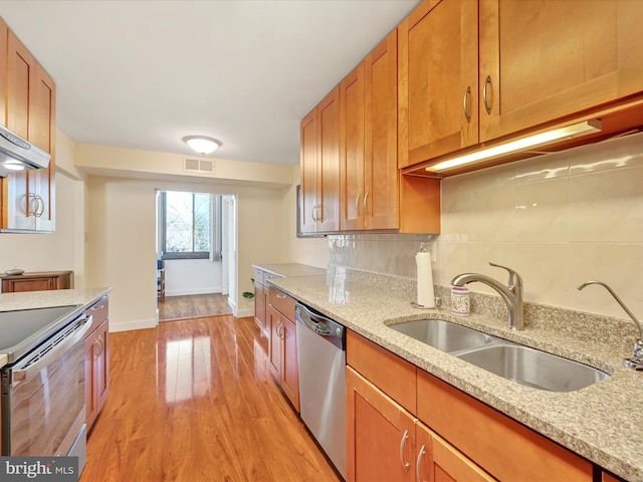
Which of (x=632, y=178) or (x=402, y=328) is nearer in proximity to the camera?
(x=632, y=178)

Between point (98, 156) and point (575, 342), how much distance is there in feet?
14.5

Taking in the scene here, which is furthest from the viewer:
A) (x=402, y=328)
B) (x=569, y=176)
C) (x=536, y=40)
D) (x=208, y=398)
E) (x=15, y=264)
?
(x=15, y=264)

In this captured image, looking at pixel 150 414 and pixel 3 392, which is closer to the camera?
pixel 3 392

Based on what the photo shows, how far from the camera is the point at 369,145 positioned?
175 centimetres

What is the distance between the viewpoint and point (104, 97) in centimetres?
230

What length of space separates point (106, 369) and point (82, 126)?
7.46ft

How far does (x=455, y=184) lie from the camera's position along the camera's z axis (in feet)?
5.26

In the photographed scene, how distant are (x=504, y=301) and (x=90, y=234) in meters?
4.64

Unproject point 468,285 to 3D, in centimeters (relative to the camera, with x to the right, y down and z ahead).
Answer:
(77, 23, 154)

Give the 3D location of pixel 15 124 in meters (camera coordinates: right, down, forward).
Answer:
(-1.66, -0.63, 1.59)

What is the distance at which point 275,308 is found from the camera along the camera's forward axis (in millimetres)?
2467

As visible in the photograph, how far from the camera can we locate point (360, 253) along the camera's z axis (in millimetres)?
2545

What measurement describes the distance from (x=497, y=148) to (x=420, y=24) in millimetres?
729

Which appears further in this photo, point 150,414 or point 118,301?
point 118,301

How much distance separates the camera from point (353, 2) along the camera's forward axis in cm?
139

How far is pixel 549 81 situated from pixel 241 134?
108 inches

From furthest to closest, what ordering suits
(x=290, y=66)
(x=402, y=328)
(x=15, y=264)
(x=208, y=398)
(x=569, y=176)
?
(x=15, y=264) → (x=208, y=398) → (x=290, y=66) → (x=402, y=328) → (x=569, y=176)

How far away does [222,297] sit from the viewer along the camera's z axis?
628 centimetres

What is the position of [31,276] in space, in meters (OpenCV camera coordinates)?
(-3.27, 0.40, 3.31)

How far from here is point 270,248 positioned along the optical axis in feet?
16.3

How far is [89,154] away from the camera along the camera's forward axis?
3.38 metres

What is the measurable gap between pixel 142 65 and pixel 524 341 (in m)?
2.56
